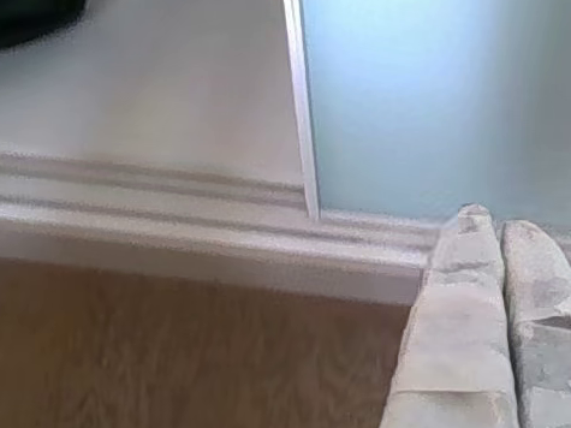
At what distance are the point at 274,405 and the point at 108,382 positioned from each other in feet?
0.59

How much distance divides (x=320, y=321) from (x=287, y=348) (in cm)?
4.9

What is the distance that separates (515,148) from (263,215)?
0.30 meters

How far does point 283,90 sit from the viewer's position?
3.317 feet

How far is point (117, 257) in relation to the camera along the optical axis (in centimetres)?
93.6

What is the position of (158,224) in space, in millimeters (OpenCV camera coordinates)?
(-137, 14, 903)

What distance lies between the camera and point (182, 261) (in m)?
0.92

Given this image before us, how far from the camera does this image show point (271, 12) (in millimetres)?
1115

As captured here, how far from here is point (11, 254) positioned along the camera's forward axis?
3.189 feet

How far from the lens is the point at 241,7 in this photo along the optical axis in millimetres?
1127

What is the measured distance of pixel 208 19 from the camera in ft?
3.66

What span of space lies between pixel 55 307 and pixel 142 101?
0.28 meters

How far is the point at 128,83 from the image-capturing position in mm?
1045

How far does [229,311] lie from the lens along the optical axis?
2.969 feet

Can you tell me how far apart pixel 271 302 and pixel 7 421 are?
11.74 inches

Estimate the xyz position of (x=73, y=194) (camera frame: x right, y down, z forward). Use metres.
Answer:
(-0.233, -0.019, 0.938)

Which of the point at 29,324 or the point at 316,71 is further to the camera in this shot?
the point at 29,324

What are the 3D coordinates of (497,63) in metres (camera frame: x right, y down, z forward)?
(0.186, -0.132, 0.672)

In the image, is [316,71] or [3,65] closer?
[316,71]

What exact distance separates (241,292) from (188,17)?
0.42 meters
